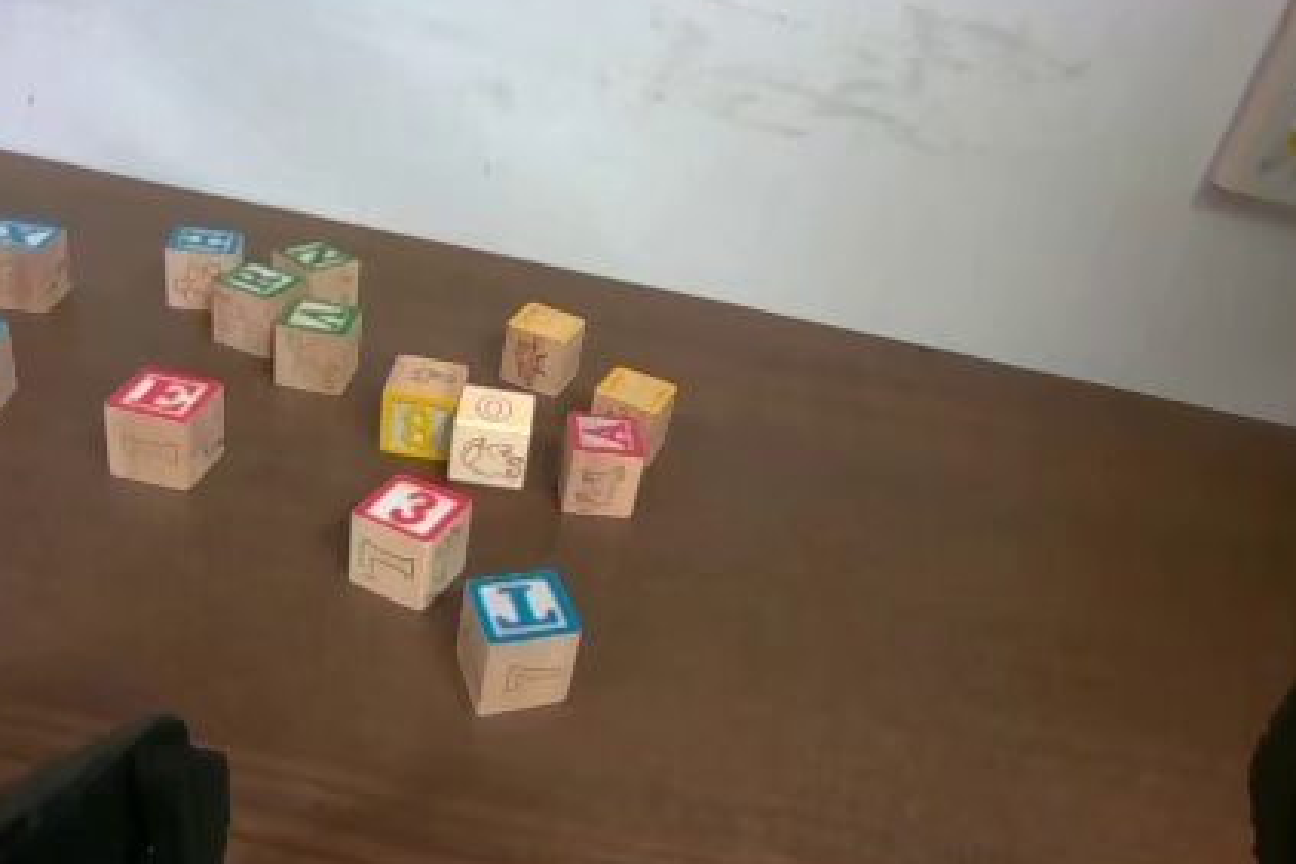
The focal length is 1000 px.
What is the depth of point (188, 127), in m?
0.576
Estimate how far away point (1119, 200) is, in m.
0.596
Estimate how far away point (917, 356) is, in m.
0.628
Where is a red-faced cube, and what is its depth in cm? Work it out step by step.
Pixel: (163, 412)
Edges: (163, 369), (163, 485)
Apparent size = 485 - 369 = 116 px
Real size ≈ 4.3 cm
Distance from the camera = focal length · real size / apparent size = 1000 · 4.3 / 116 = 37.1 cm
